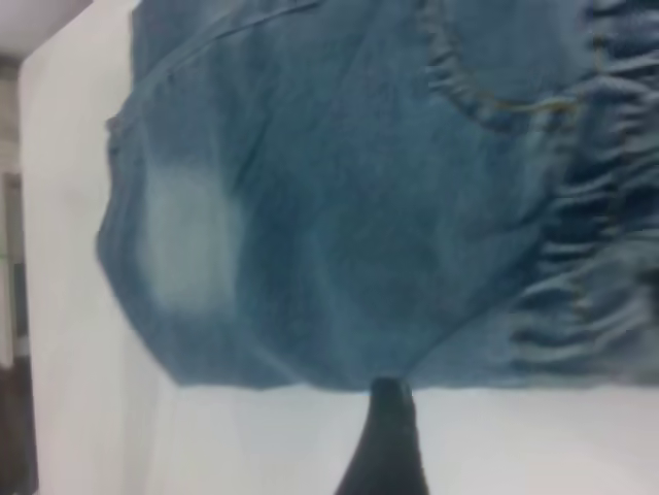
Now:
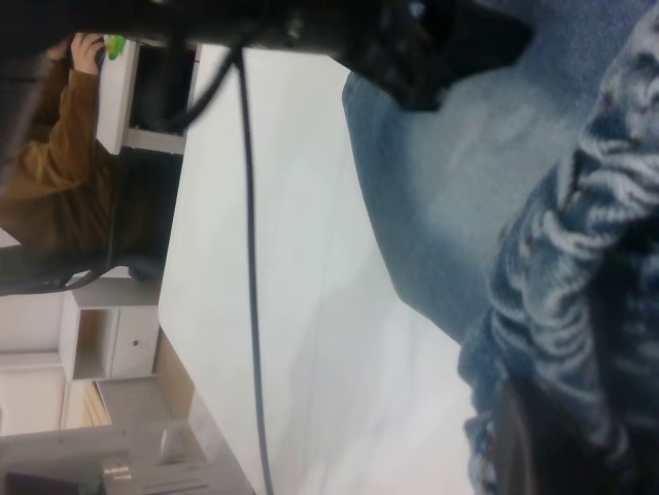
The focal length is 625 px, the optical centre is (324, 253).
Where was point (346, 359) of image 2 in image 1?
[153, 449]
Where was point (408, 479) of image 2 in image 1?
out of view
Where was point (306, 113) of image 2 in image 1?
[90, 254]
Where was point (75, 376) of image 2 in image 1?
out of view
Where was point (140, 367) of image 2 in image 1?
out of view
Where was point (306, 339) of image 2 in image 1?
[129, 449]
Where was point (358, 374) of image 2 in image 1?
[163, 458]
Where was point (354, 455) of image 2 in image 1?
out of view
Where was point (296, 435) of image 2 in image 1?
out of view
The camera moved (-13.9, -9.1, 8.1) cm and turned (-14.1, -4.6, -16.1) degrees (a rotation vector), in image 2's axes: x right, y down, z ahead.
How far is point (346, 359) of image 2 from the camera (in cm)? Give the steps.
Match in image 1: (153, 449)
Lens distortion: small
Corrected for the turn = (153, 449) rotated by (14.1, 4.6, 16.1) degrees = (187, 244)
Disparity in x = 187 − 346 = -159 px
Pixels from centre = 187 − 324 = -137 px
Depth = (focal length × move right − pixels from centre × move ahead) ÷ disparity = (625 × (-13.9) − (-137) × 8.1) ÷ (-159) = (-8687.5 − (-1109.7)) ÷ (-159) = -7577.8 ÷ (-159) = 47.7 cm
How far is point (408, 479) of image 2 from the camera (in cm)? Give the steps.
Match in image 1: out of view, so can't triangulate
Depth ≈ 41.6 cm
